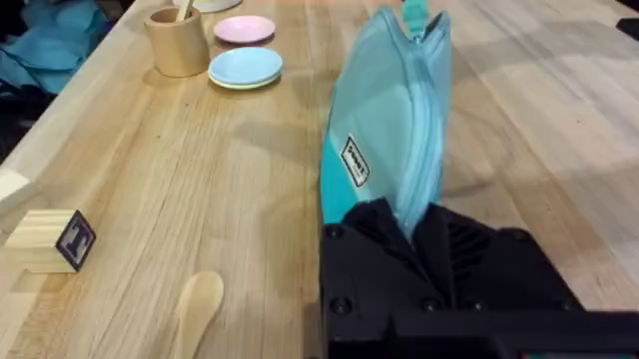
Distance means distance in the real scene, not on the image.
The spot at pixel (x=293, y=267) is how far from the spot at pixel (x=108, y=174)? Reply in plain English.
The straight-line distance between the spot at pixel (x=108, y=174) and the spot at pixel (x=293, y=267) is 176 mm.
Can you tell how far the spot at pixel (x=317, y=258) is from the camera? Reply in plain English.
The spot at pixel (x=317, y=258) sits 237 mm from the camera.
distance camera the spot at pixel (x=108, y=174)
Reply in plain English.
The spot at pixel (x=108, y=174) appears at a camera distance of 293 mm.
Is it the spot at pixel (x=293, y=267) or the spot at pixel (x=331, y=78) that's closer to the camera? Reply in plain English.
Of the spot at pixel (x=293, y=267) and the spot at pixel (x=331, y=78), the lower depth value goes to the spot at pixel (x=293, y=267).
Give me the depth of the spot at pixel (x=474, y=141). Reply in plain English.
The camera sees the spot at pixel (x=474, y=141) at a depth of 324 mm.
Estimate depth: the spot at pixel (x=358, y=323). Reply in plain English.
From where the picture was taken, the spot at pixel (x=358, y=323) is about 120 mm away.
